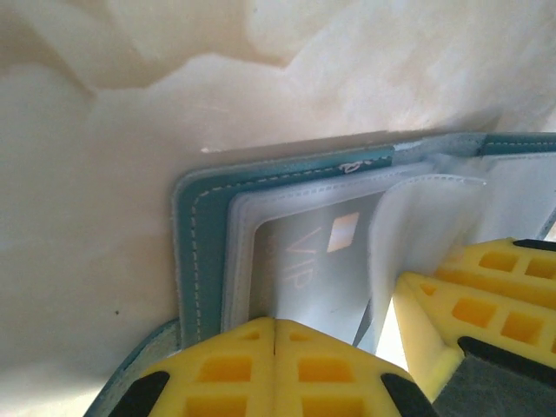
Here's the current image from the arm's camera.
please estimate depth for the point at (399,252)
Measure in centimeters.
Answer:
About 11.3 centimeters from the camera.
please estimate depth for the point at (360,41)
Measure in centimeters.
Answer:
About 7.1 centimeters from the camera.
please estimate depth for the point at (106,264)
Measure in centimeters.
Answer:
About 6.8 centimeters from the camera.
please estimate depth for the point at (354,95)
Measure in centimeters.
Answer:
About 7.8 centimeters from the camera.
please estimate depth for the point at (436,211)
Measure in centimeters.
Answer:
About 11.0 centimeters from the camera.
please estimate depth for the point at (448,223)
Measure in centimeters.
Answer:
About 11.3 centimeters from the camera.
